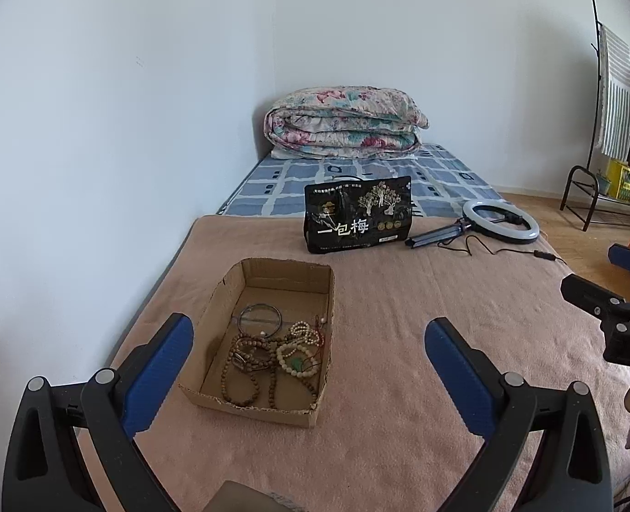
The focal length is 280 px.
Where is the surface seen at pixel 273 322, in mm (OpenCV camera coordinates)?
(-65, 105, 434)

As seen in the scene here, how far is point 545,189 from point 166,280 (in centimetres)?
248.2

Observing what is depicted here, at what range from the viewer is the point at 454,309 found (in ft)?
1.468

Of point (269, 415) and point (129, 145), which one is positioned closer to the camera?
point (269, 415)

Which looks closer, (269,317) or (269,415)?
(269,415)

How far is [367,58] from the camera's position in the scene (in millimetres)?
1317

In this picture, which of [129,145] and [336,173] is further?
[336,173]

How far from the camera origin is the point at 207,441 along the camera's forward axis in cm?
27.4

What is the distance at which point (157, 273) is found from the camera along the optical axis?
53.0cm

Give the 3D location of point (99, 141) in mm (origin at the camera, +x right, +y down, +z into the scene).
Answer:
(-339, -174, 321)

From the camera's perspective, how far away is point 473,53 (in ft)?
3.956

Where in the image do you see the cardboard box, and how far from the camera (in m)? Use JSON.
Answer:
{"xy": [260, 343], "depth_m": 0.371}

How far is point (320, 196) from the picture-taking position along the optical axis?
0.548m

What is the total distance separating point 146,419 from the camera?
6.8 centimetres

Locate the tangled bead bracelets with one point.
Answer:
(278, 361)

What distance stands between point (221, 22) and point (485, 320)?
1.070 meters

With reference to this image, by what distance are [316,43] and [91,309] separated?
164.1cm

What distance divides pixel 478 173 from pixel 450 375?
201.0 centimetres

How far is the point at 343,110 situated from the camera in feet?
3.559
